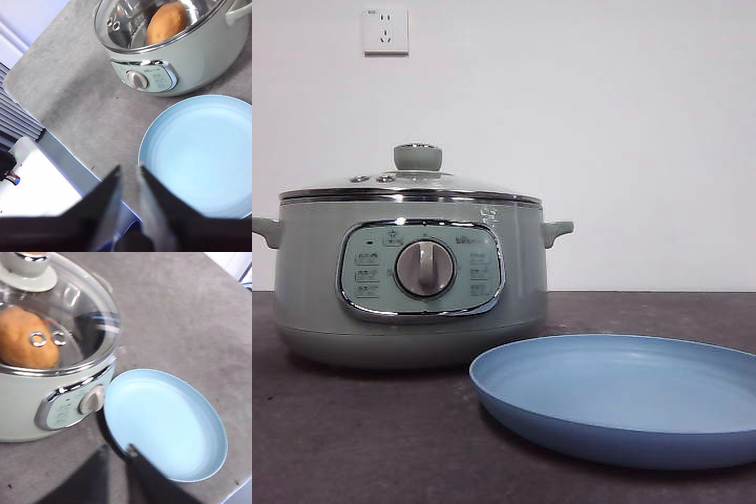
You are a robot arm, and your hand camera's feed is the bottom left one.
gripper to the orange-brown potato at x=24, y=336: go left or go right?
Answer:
Left, that's it.
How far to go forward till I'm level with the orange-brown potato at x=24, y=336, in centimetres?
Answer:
24.5 cm.
